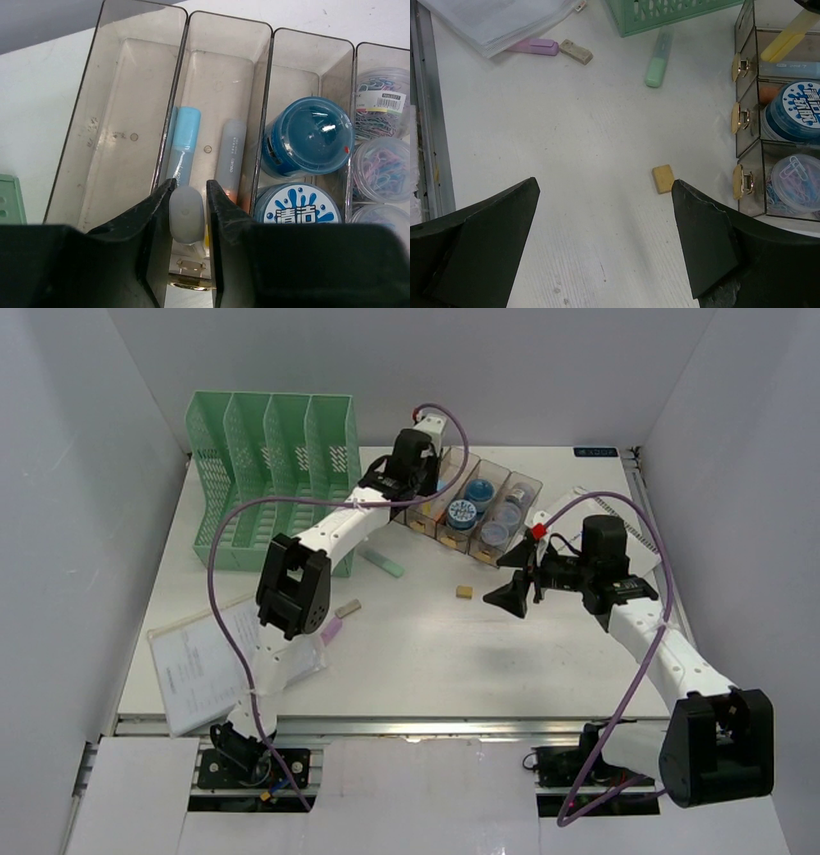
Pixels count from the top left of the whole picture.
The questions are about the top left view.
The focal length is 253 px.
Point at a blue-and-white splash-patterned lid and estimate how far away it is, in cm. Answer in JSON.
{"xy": [298, 207], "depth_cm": 19.0}
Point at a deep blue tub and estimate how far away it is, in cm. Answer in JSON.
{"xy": [309, 136], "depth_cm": 20.0}
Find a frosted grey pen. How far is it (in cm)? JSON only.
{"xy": [231, 150], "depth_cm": 25.4}
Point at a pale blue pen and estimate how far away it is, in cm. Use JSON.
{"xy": [186, 138], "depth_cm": 24.7}
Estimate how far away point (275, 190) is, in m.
0.192
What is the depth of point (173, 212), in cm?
12.1
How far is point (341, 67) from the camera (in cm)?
24.5
